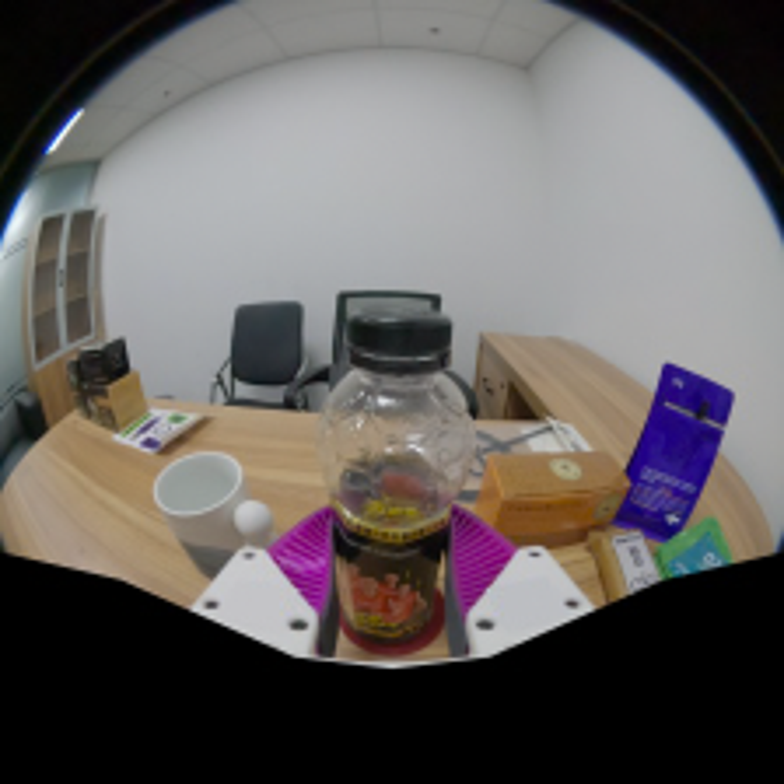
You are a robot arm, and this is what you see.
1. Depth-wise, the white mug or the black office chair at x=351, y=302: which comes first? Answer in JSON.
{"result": "white mug"}
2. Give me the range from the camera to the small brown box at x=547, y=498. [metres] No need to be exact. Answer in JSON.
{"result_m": 0.23}
